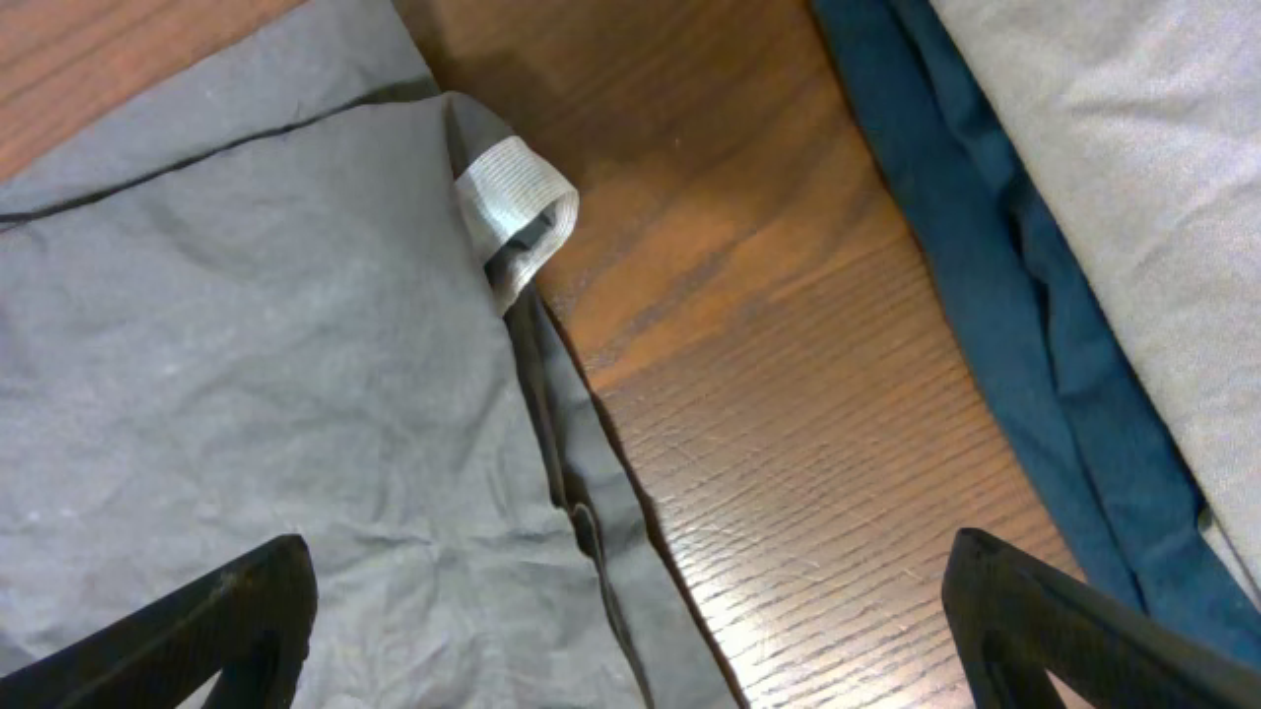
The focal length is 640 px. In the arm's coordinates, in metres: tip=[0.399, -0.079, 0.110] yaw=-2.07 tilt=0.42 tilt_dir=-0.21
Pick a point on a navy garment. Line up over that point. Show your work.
Navy garment: at (1061, 390)
Where the gripper would land: (671, 447)
Gap right in the image ~ 0.118 m
Gap up in the image ~ 0.022 m
Image right, in the arm's axes = (cos(yaw), sin(yaw)) = (cos(-2.07), sin(-2.07)) = (-0.479, -0.878)
Image up, in the arm's axes = (-sin(yaw), cos(yaw)) = (0.878, -0.479)
Move = gap right * image right + gap up * image up = 0.118 * (-0.479, -0.878) + 0.022 * (0.878, -0.479) = (-0.037, -0.114) m
Goal = tip + move = (0.399, -0.079) + (-0.037, -0.114) = (0.362, -0.193) m
Length of the move = sqrt((-0.037)**2 + (-0.114)**2) = 0.120 m
Lined up before moving (within 0.02 m)? 0.120 >= 0.02, so no
